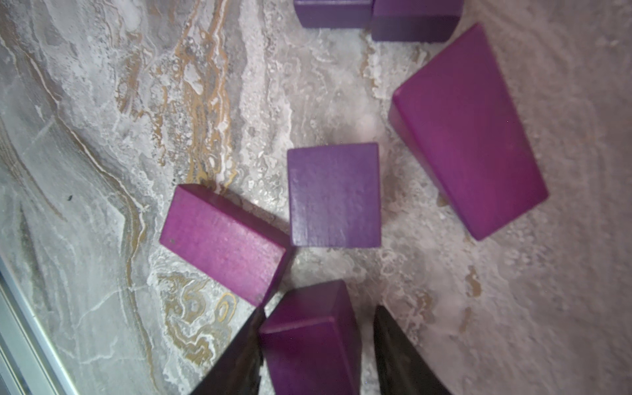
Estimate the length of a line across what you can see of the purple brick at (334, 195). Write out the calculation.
Real span ≈ 2.8 cm
Endpoints: (289, 198), (379, 194)
Apparent span = √((379 − 289)² + (198 − 194)²) = 90 px
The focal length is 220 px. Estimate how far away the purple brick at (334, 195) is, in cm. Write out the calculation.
Distance = focal length × real span ÷ apparent span = 220 × 2.8 ÷ 90 = 6.8 cm
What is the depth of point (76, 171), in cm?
13.5
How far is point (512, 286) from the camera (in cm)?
8.6
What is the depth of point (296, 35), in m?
0.100
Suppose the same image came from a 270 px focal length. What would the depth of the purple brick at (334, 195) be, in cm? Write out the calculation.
Distance = focal length × real span ÷ apparent span = 270 × 2.8 ÷ 90 = 8.4 cm
